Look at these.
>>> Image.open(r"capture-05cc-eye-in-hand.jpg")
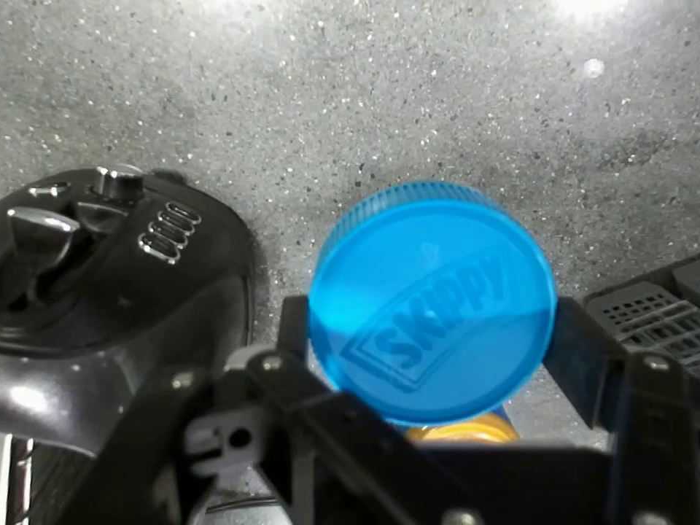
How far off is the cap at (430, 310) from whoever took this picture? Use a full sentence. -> Looking through the camera, the cap at (430, 310) is about 15.6 centimeters away.
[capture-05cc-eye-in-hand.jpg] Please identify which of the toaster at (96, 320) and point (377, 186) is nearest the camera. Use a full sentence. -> Measured from the camera, the closer of the toaster at (96, 320) and point (377, 186) is the toaster at (96, 320).
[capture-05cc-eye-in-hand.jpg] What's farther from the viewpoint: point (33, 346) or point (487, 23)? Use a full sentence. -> Of the two, point (33, 346) and point (487, 23), the farther is point (487, 23).
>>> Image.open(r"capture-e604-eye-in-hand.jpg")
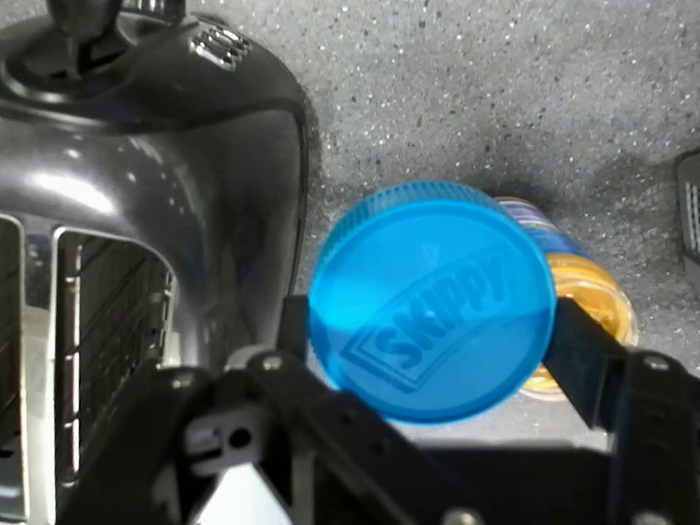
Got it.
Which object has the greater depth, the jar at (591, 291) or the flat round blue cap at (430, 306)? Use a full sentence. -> Between the jar at (591, 291) and the flat round blue cap at (430, 306), the object deeper in the scene is the jar.
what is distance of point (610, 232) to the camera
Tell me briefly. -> The photo places point (610, 232) at a depth of 36.7 centimeters.
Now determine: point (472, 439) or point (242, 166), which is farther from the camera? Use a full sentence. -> Between point (472, 439) and point (242, 166), the one lying at greater depth is point (472, 439).
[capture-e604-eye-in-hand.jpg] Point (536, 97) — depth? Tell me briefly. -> Point (536, 97) is at a depth of 32.8 centimeters.
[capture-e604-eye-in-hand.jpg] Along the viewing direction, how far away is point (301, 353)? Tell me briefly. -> The depth at point (301, 353) is 12.7 centimeters.
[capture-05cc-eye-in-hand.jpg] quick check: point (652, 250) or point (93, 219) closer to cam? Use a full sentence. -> Of point (652, 250) and point (93, 219), the camera is closer to point (93, 219).
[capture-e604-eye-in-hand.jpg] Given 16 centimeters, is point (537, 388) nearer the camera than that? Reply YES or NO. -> NO
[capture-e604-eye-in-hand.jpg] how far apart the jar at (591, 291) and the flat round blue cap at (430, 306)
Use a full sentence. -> The 3D distance between the jar at (591, 291) and the flat round blue cap at (430, 306) comes to 12.0 centimeters.
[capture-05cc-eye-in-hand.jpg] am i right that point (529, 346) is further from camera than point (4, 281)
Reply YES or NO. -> NO
